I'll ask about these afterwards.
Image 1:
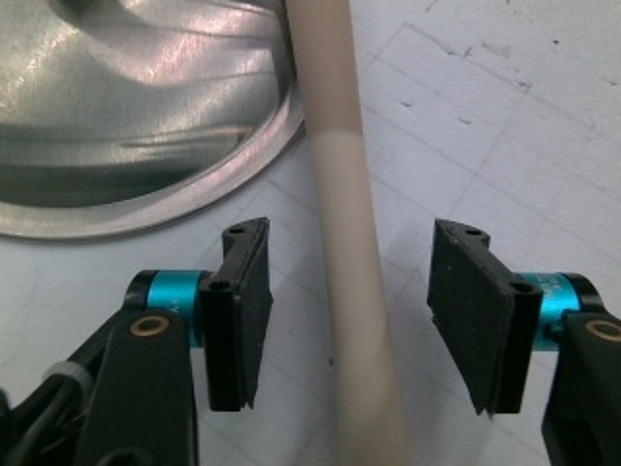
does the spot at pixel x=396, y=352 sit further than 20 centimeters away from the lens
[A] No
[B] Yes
[A]
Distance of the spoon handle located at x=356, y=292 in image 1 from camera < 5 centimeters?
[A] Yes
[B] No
[B]
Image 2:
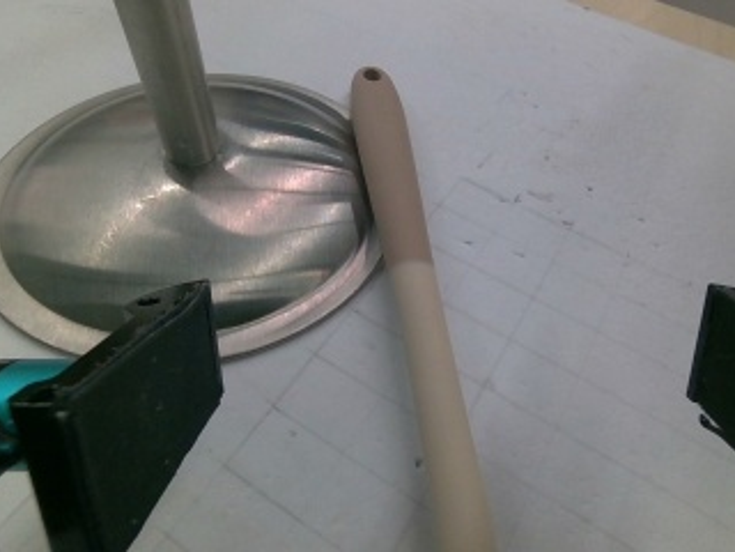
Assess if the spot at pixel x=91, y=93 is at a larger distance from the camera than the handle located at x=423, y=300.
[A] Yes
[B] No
[A]
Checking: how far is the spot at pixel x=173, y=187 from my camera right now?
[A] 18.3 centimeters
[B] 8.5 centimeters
[A]
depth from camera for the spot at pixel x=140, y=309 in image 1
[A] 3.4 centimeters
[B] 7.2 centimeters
[B]
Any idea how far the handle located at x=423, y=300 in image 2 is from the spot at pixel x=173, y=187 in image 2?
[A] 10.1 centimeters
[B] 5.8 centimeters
[A]
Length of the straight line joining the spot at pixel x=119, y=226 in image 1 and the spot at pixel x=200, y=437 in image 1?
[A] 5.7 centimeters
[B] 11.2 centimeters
[A]
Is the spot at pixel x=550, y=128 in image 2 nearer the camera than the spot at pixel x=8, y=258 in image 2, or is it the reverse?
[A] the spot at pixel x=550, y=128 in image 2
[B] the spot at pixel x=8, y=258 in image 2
[B]
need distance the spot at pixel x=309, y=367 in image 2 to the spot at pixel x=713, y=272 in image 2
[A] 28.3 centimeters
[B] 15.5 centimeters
[B]
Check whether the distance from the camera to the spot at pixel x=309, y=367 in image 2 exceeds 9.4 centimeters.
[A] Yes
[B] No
[A]
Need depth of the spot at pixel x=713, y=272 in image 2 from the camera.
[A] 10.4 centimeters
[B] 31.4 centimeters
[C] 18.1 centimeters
[C]
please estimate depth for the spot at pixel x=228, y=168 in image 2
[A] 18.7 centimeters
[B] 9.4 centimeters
[A]
